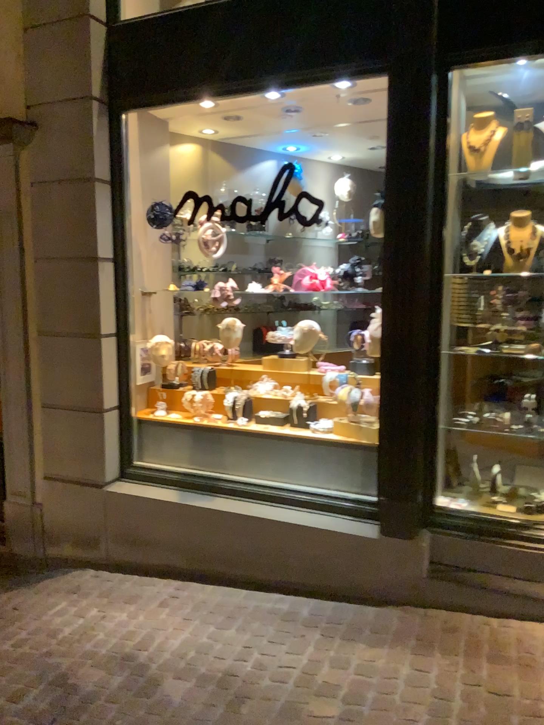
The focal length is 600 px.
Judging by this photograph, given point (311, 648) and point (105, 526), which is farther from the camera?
point (105, 526)

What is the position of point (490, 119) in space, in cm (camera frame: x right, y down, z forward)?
(118, -127, 322)

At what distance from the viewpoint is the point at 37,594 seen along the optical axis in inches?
138

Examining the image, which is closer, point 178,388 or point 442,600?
point 442,600

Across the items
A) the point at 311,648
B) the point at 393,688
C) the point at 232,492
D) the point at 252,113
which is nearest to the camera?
the point at 393,688

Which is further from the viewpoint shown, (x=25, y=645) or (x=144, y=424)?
(x=144, y=424)

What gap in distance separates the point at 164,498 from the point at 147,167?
227 cm

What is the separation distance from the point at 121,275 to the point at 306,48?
1750 millimetres

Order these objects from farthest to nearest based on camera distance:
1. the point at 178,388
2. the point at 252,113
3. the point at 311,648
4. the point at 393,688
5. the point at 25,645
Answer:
the point at 178,388 → the point at 252,113 → the point at 25,645 → the point at 311,648 → the point at 393,688

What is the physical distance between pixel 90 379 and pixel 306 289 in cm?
149

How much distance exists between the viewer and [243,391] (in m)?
4.13

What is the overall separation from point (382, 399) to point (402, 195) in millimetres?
1023

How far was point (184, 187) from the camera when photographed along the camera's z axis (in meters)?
4.66

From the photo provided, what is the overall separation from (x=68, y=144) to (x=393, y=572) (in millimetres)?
3137

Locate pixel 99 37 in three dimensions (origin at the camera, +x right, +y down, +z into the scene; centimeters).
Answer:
(-103, -191, 361)

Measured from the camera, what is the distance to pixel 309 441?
3.62m

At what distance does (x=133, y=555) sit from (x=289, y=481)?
113 centimetres

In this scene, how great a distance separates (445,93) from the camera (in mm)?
3006

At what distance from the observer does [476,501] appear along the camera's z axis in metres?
3.33

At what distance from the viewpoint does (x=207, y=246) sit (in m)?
4.02

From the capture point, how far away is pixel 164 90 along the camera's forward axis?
356cm

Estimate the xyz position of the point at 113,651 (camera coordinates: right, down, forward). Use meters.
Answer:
(-0.75, 1.40, 2.84)

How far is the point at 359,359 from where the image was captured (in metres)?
3.82
